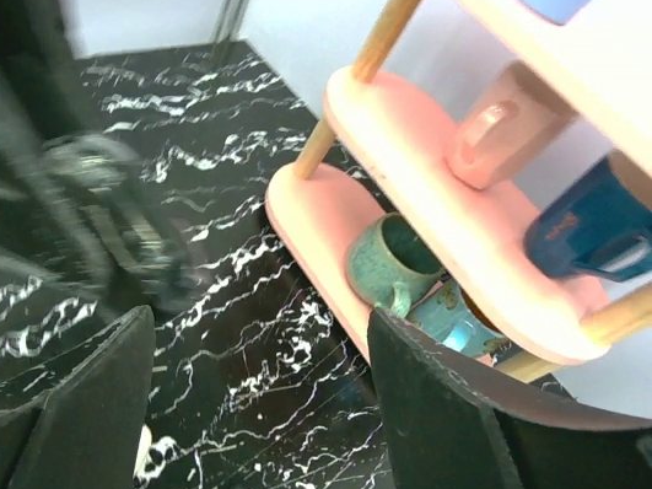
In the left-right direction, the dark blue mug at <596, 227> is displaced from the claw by 11.3 inches to the right.
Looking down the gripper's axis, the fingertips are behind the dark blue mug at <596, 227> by 7.8 inches.
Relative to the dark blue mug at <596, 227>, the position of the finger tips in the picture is lower.
